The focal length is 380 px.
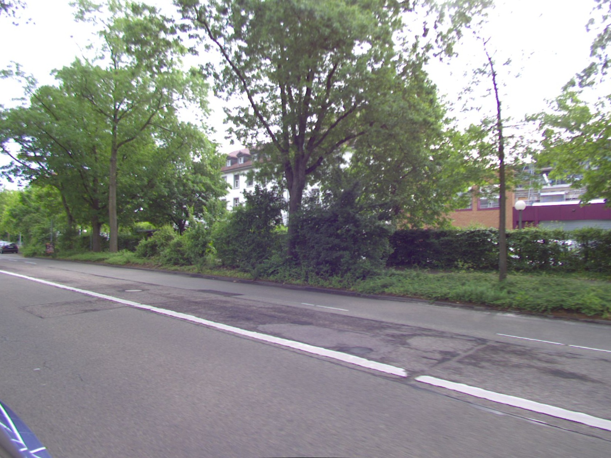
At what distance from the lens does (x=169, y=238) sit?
74.2 ft

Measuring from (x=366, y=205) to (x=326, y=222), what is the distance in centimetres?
158

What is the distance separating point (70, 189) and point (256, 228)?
64.1 ft

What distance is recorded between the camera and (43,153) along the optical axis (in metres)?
29.6

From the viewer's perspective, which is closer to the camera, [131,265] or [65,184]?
[131,265]

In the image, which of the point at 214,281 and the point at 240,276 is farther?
the point at 240,276

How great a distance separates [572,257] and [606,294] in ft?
29.9

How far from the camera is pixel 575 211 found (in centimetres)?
2761

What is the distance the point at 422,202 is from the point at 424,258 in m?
2.99

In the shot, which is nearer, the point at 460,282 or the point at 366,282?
the point at 460,282

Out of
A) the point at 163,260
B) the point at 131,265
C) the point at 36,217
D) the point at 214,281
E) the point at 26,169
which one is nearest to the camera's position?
the point at 214,281

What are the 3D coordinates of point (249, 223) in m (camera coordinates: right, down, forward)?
(-2.47, -0.26, 16.70)

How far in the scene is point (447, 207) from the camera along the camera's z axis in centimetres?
2082

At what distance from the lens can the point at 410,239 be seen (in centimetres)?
2046

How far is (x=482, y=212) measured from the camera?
1255 inches

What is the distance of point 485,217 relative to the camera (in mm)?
31724

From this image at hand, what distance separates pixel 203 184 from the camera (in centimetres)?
3462

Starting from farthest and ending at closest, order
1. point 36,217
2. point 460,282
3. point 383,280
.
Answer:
point 36,217
point 383,280
point 460,282

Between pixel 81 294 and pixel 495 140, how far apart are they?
38.8 feet

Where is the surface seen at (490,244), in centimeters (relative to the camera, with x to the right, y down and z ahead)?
(862, 70, 1771)

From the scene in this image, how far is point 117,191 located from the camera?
3017 cm

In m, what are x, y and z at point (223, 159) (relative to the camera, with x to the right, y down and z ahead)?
(-7.93, -6.53, 36.87)

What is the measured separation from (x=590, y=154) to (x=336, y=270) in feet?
36.4
